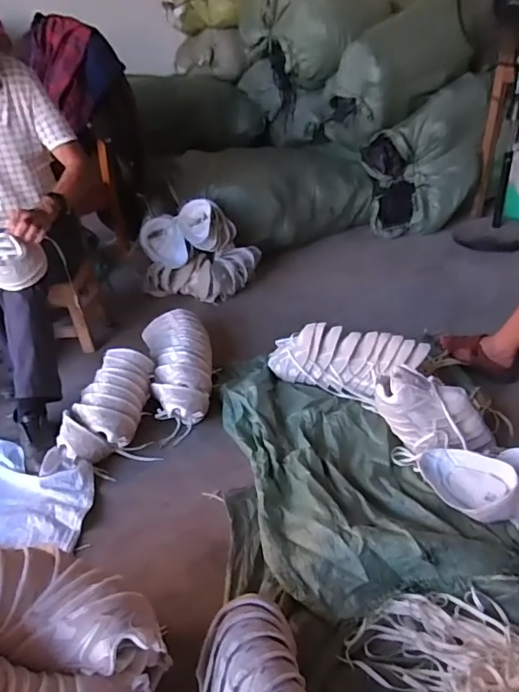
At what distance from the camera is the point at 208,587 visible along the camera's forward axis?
97.6 cm

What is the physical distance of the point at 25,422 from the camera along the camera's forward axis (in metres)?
1.365

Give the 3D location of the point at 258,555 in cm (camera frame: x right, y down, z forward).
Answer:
(-0.3, 46.7, 103.7)

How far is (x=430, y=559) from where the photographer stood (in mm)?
932

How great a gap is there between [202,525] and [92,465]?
38.0 cm

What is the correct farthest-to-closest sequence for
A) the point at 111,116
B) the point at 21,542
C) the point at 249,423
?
the point at 111,116 → the point at 249,423 → the point at 21,542

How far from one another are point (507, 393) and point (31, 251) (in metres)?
1.565

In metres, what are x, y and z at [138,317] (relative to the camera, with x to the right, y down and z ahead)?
(-0.514, -0.097, 2.206)

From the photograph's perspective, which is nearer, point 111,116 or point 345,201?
point 111,116

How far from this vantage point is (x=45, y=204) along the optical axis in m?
1.517

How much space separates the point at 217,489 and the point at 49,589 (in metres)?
0.555

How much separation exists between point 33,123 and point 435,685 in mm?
1767

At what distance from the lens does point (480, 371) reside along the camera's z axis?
5.691ft

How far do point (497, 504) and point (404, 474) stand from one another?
234 mm

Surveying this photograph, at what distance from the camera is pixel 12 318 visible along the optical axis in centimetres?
145.9

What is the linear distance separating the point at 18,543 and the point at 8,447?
0.354 m

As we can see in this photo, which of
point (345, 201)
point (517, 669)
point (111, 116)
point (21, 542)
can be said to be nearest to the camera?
point (517, 669)

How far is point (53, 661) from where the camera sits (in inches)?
25.25

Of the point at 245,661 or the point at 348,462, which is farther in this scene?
the point at 348,462

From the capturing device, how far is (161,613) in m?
0.952

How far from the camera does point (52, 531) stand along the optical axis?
3.732 feet

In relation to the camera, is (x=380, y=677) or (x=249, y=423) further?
(x=249, y=423)

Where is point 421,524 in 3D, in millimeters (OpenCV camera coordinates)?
(362, 402, 1052)
